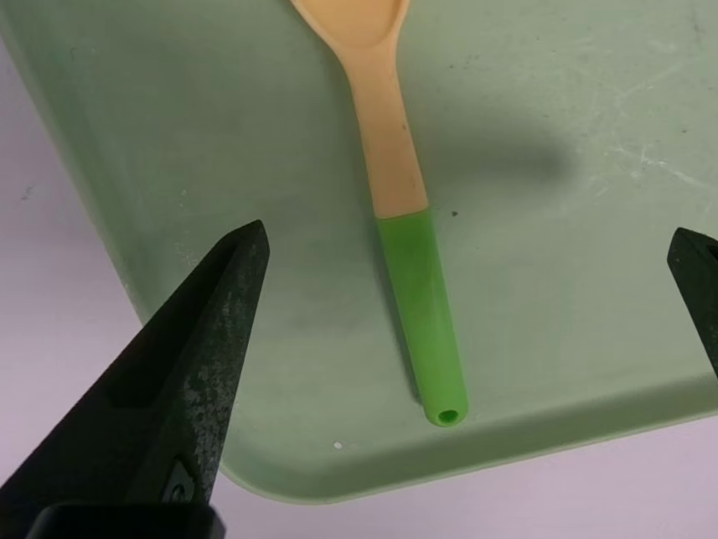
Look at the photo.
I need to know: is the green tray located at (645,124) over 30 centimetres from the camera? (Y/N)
N
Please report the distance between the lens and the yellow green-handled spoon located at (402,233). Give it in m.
0.138
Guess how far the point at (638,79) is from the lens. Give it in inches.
5.2
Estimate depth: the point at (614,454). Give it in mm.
191
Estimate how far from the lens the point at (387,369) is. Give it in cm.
17.0
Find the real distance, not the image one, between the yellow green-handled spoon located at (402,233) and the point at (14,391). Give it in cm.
12.8
